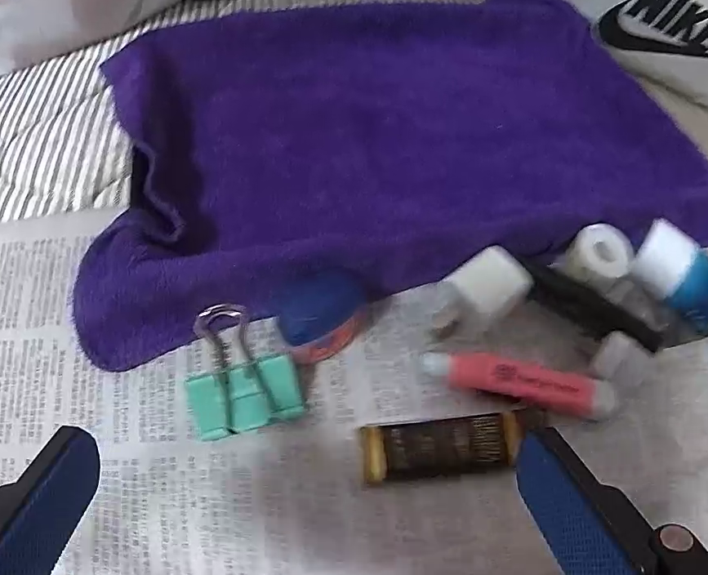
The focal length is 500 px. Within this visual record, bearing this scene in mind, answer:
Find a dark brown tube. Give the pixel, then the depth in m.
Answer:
[442, 447], 0.181 m

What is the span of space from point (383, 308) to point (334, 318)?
0.044 metres

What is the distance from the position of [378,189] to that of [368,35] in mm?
143

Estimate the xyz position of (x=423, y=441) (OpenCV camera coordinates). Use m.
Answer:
(0.027, 0.058, 0.182)

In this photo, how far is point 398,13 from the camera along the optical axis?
0.321 meters

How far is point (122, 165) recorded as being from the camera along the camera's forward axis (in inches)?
10.44

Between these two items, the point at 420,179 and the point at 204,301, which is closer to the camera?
the point at 204,301

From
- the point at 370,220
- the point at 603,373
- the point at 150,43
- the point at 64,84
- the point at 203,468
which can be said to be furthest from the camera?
the point at 64,84

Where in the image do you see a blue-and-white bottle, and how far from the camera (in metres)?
(693, 283), 0.212 metres

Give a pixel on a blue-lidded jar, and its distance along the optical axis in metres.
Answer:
[322,313], 0.185 metres

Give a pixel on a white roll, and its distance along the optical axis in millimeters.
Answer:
(600,251), 216 millimeters

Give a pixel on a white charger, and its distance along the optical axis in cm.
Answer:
[486,283], 20.4 cm

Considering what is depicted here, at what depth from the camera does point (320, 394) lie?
0.200 meters

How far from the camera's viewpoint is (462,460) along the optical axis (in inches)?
7.03

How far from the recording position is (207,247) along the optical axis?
0.229m

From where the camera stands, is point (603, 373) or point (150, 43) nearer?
point (603, 373)

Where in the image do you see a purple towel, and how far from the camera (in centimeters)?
(380, 128), 28.5 centimeters

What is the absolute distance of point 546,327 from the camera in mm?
225

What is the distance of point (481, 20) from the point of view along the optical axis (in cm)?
33.4

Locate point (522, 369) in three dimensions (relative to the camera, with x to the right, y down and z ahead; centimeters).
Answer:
(7.1, 3.4, 20.0)

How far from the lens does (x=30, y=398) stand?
0.599 feet

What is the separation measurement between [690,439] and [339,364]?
0.571 feet

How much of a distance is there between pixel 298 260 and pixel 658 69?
379 mm
